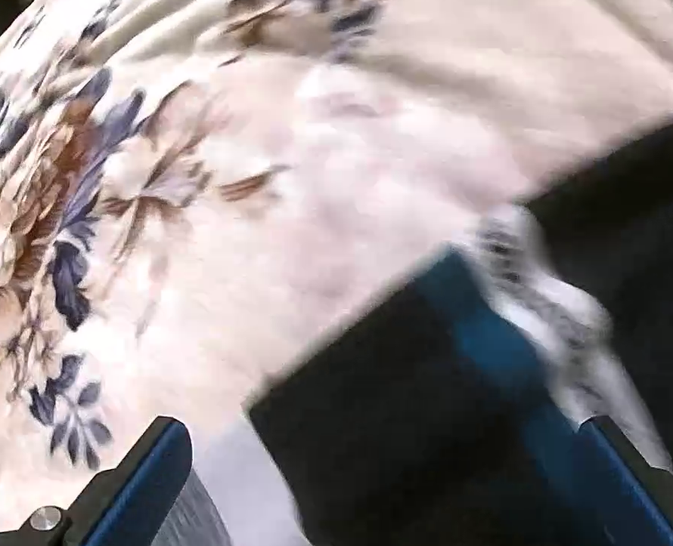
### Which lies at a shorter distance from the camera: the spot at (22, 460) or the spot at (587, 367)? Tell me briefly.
The spot at (587, 367) is in front.

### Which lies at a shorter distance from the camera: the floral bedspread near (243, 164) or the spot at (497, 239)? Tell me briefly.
The spot at (497, 239) is in front.

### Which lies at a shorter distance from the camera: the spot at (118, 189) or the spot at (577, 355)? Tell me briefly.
The spot at (577, 355) is in front.

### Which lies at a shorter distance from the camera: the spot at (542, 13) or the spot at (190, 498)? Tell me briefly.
The spot at (190, 498) is in front.

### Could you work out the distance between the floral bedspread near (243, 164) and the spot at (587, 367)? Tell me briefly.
They're about 17.2 cm apart.

